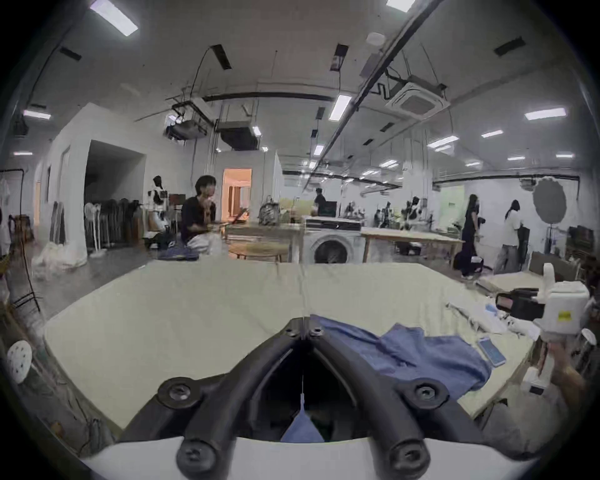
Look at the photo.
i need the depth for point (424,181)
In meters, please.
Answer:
The camera is 5.828 meters from point (424,181).
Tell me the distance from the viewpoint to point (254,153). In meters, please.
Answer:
Approximately 6.197 meters.
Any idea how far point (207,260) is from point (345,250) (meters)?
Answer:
Straight line: 1.316 meters.
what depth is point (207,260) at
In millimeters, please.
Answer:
Somewhere near 1061 millimeters.
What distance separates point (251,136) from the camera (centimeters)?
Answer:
The camera is 511.5 centimeters from point (251,136).
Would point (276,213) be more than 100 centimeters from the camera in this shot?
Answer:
yes
